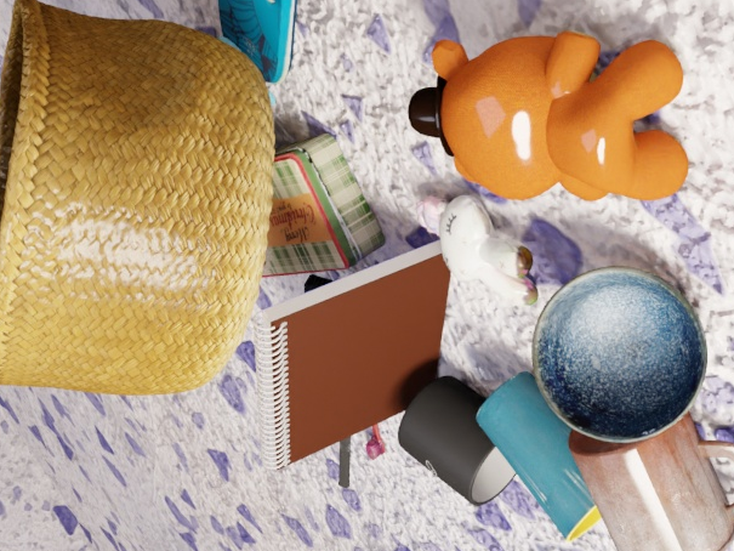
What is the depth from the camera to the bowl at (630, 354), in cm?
74.3
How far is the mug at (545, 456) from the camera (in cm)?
87.9
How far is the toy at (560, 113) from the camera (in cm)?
67.3
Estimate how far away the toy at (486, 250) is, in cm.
84.2
